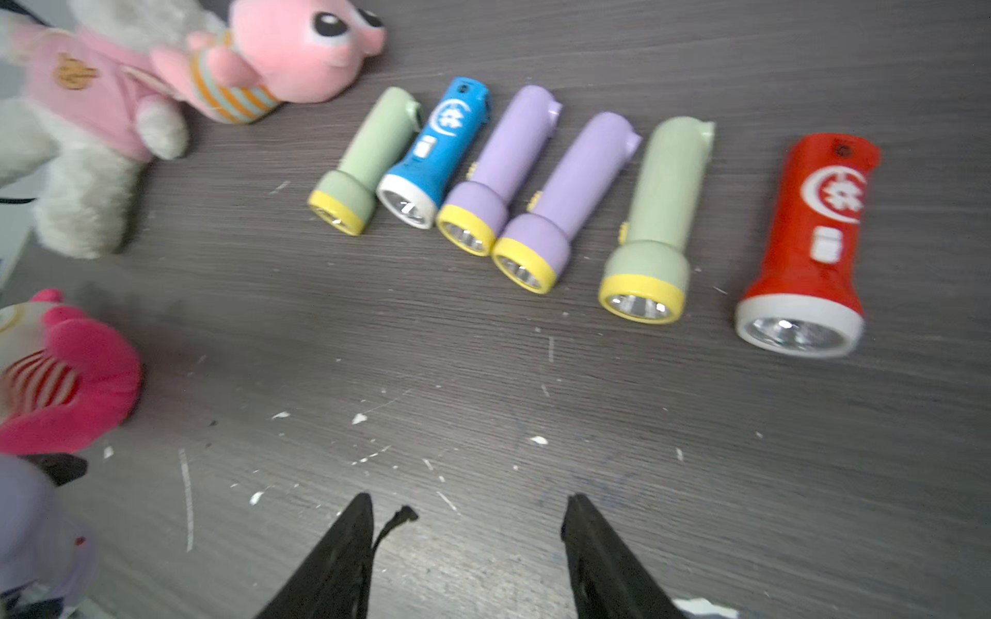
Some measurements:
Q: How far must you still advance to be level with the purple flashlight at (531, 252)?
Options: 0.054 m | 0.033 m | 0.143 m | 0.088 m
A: 0.143 m
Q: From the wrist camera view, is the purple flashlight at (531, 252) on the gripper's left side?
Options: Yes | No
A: No
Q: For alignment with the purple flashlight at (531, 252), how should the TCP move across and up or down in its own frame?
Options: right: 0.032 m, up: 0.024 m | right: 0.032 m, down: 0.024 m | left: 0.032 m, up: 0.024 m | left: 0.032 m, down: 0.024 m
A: right: 0.032 m, up: 0.024 m
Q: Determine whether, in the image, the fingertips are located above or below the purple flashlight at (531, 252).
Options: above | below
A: below
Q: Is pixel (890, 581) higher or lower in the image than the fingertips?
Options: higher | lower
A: lower
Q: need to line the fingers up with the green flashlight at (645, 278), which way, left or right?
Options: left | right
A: right
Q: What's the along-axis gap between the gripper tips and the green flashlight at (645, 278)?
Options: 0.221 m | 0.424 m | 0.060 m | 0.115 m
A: 0.115 m
